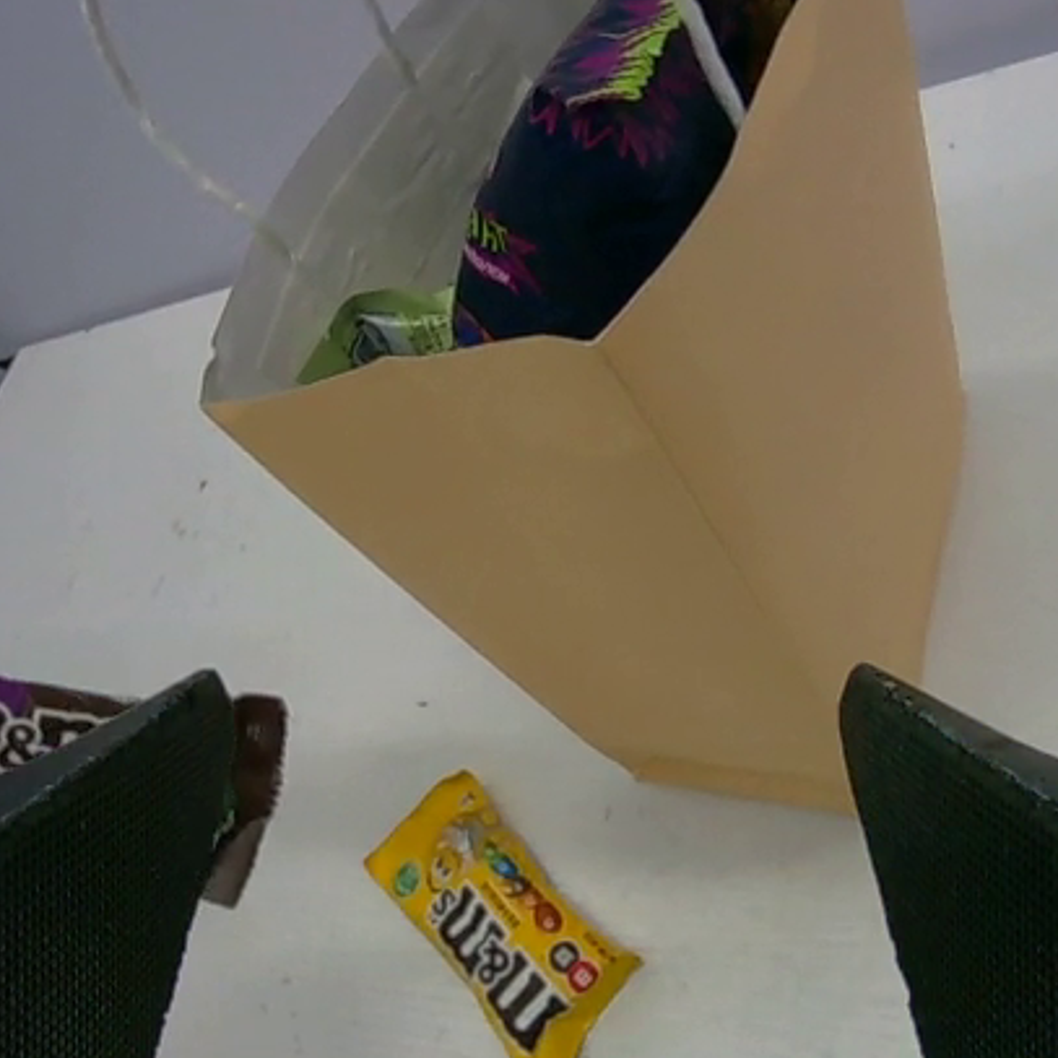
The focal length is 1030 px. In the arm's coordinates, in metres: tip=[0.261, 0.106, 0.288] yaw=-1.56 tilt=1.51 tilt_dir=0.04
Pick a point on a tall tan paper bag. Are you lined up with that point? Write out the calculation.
Tall tan paper bag: at (677, 516)
Going straight down, the gripper lands at: (894, 1027)
Error right in the image ~ 0.003 m
Error up in the image ~ 0.075 m
Image right, in the arm's axes = (cos(yaw), sin(yaw)) = (cos(-1.56), sin(-1.56)) = (0.011, -1.000)
Image up, in the arm's axes = (-sin(yaw), cos(yaw)) = (1.000, 0.011)
Move = error right * image right + error up * image up = 0.003 * (0.011, -1.000) + 0.075 * (1.000, 0.011) = (0.075, -0.002) m
Goal = tip + move = (0.261, 0.106) + (0.075, -0.002) = (0.336, 0.104) m
Distance to move = sqrt(0.075**2 + (-0.002)**2) = 0.075 m
Lined up (within 0.02 m)? 0.075 >= 0.02, so no
